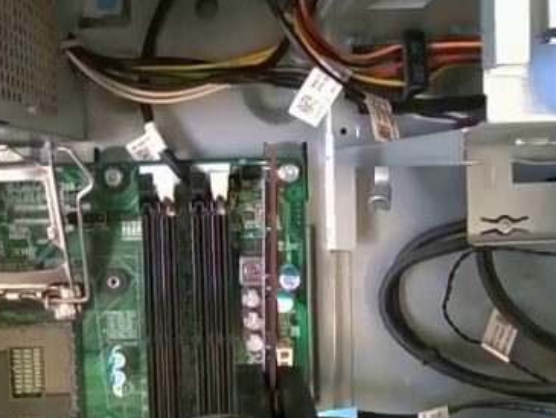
### What's the z-distance of the spot at [404, 409] from the camera?
0.272 metres, roughly.

### Measure how far the green motherboard at [115, 299] and the spot at [293, 247] are from each other.
The distance is about 0.077 metres.

### i need the depth for the green motherboard at [115, 299]
Looks like 0.245 metres.

### Given 0.1 metres, is the spot at [529, 183] nearer the camera than that? True or false?
False.

### Where along the depth axis is the spot at [313, 284], counting from the camera?
It's about 0.262 metres away.

### What's the distance from my viewpoint to the spot at [197, 330]?
Close to 0.243 metres.

